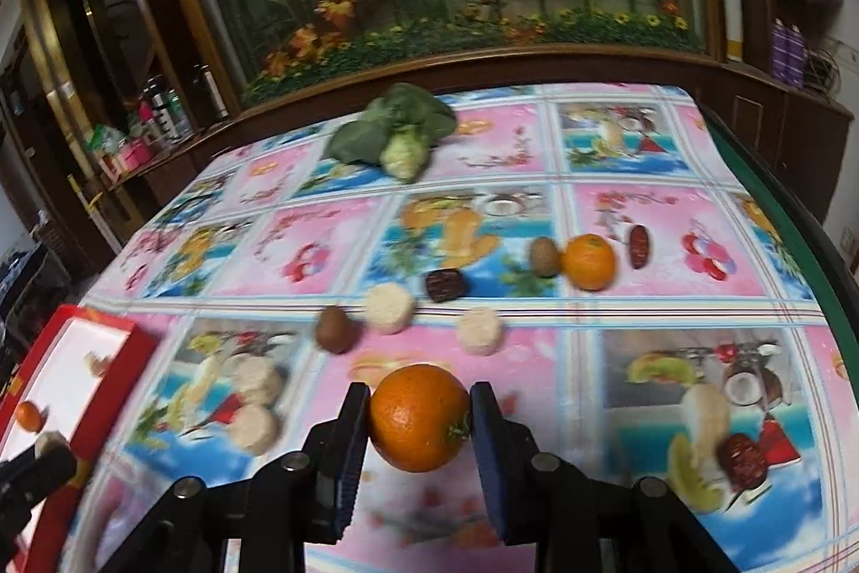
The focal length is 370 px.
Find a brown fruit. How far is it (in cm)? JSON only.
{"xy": [545, 254], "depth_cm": 19.1}
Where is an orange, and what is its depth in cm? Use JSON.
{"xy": [588, 262], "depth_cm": 17.4}
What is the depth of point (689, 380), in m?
0.13
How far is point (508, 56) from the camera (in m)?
0.87
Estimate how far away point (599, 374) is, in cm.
15.0
